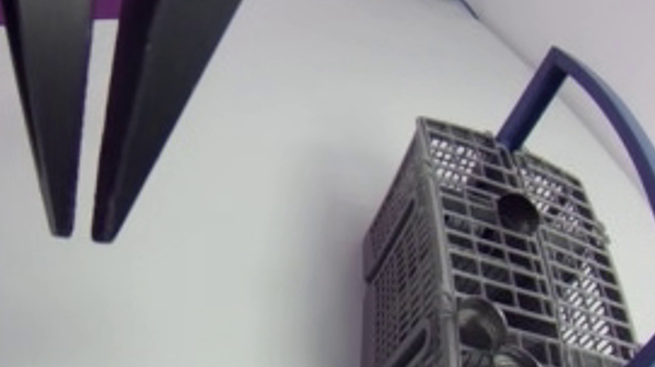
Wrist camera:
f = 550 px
* **point (180, 170) range from camera:** 43.9 cm
* **point (134, 271) range from camera:** 35.0 cm
* **point (583, 61) range from camera:** 81.7 cm
